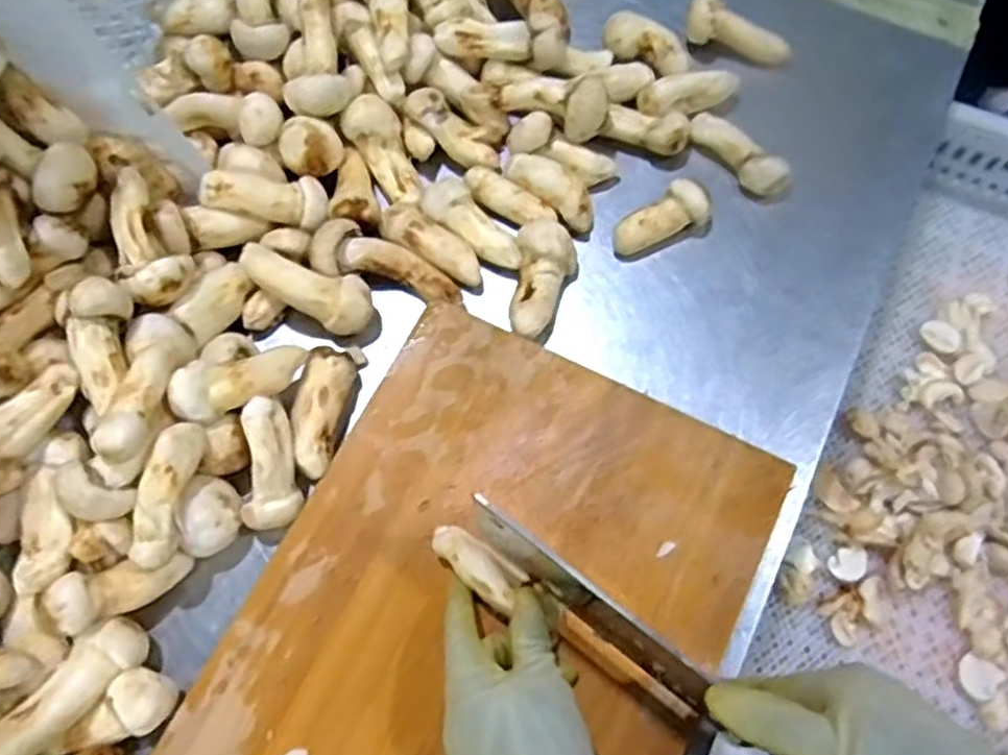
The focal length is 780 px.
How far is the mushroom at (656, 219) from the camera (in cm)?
58.6
